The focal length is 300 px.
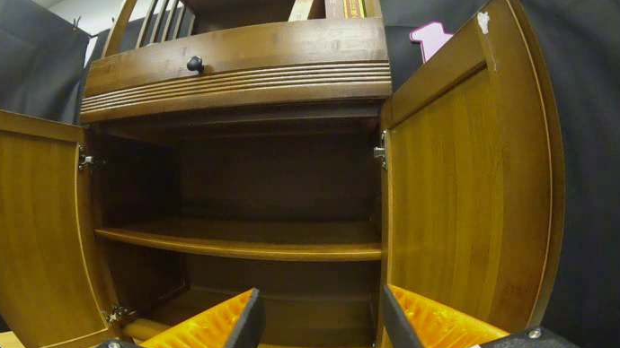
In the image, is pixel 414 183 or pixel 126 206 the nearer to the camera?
pixel 414 183

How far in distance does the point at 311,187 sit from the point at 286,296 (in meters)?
0.398

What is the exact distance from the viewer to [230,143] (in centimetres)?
82.7

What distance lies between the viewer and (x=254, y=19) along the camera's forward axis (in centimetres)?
81.6

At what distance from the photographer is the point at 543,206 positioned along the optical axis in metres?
0.090

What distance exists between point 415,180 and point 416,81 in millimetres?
110

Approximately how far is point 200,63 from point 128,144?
35.0cm

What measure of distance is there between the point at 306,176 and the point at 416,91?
1.870ft

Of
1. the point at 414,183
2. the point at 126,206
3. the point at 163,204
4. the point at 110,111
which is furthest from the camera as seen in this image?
the point at 163,204

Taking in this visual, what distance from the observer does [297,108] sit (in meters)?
0.391

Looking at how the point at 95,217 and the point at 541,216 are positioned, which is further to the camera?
the point at 95,217

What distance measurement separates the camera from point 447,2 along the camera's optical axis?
888 mm

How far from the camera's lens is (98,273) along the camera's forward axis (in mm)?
449

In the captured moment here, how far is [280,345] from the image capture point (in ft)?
1.789

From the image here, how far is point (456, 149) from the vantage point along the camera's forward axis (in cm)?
17.9

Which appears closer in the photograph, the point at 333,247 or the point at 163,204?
the point at 333,247

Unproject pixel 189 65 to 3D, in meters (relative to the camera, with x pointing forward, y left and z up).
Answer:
(0.375, 0.182, 0.181)

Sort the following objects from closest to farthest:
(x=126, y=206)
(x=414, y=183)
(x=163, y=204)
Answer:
(x=414, y=183) < (x=126, y=206) < (x=163, y=204)

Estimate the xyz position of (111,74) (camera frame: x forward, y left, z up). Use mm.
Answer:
(417, 376, 204)

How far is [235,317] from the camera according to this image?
118mm

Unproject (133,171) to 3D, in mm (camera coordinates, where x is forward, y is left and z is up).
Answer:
(604, 427, -1)

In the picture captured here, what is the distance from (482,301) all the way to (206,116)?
16.64 inches

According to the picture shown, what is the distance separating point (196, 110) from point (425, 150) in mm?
325
